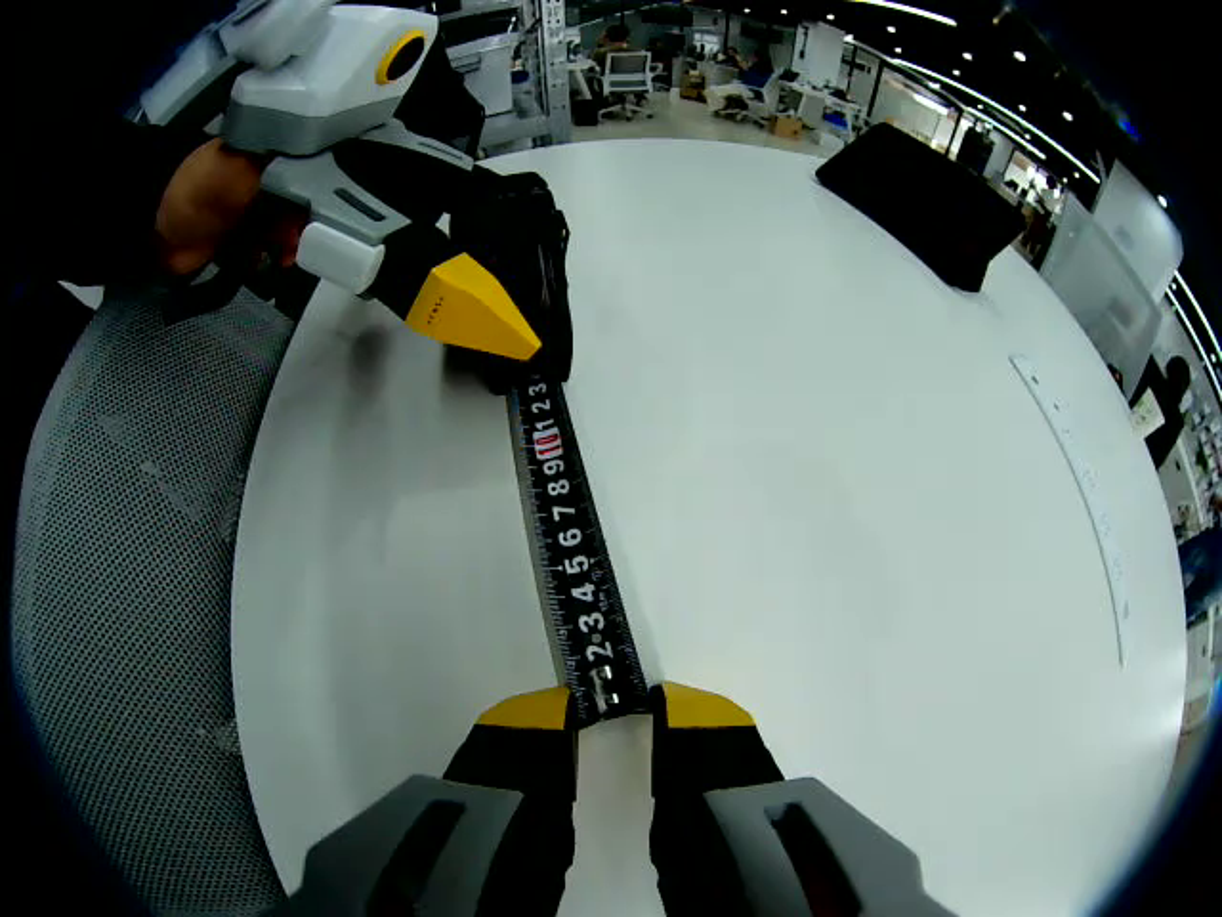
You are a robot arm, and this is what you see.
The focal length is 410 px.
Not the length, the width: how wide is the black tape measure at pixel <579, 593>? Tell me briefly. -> About 2.3 centimeters.
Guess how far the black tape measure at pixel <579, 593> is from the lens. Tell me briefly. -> 11.9 centimeters, roughly.
